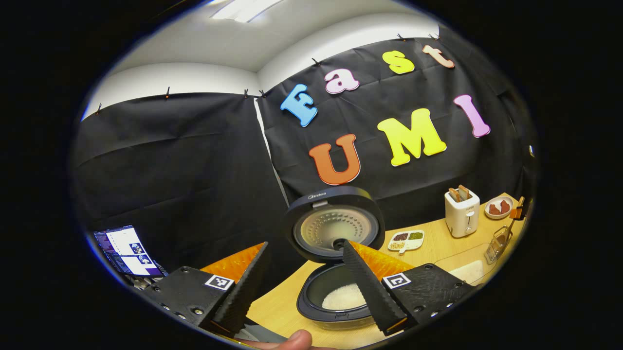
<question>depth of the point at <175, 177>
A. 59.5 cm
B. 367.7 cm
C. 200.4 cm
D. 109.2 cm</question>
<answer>A.</answer>
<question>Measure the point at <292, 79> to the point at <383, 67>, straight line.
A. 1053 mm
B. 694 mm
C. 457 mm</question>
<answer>B.</answer>
